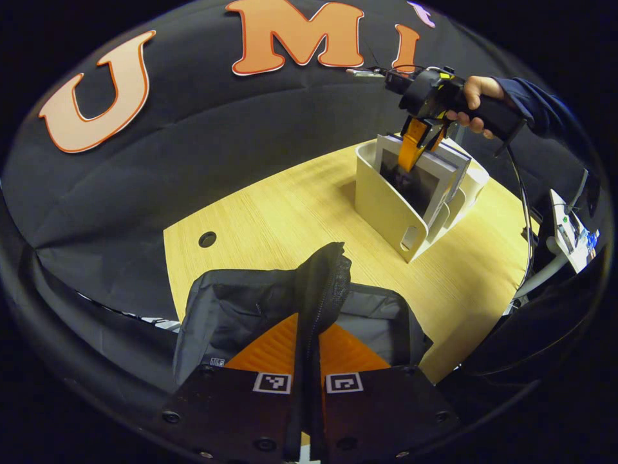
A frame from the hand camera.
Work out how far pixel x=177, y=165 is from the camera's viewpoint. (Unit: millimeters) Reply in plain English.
In this image, the depth of pixel x=177, y=165 is roughly 425 millimeters.
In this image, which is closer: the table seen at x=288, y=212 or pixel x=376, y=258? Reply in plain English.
Comparing the table seen at x=288, y=212 and pixel x=376, y=258, the smaller distance from the camera belongs to pixel x=376, y=258.
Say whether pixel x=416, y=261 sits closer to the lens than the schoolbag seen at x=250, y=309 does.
No
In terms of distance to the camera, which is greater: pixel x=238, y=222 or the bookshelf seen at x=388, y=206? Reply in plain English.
As for pixel x=238, y=222 and the bookshelf seen at x=388, y=206, the farther away is pixel x=238, y=222.
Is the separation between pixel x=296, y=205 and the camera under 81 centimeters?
Yes
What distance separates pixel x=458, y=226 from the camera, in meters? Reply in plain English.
The distance from the camera to pixel x=458, y=226 is 0.513 meters.
